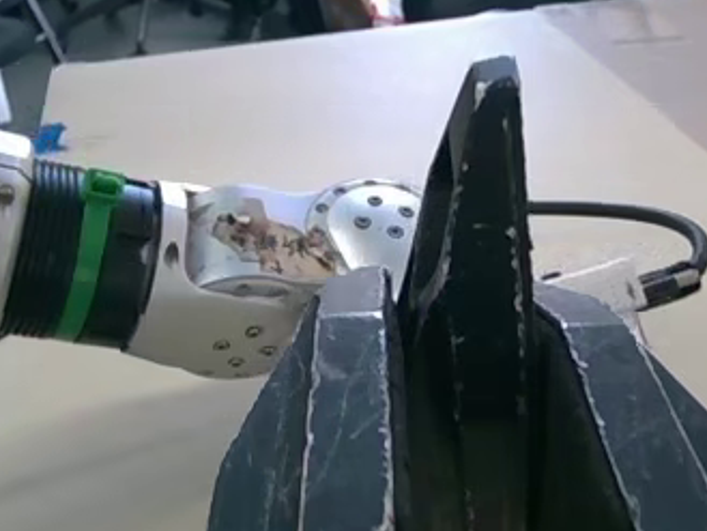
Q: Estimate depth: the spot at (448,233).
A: Roughly 7.7 centimeters.
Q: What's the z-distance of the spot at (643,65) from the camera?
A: Roughly 59.3 centimeters.
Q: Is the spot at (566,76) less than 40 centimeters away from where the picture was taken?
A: Nope.
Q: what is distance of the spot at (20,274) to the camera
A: Roughly 24.5 centimeters.
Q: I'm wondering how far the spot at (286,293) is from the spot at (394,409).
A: Roughly 20.1 centimeters.
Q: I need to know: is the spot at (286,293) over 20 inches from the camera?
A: Nope.
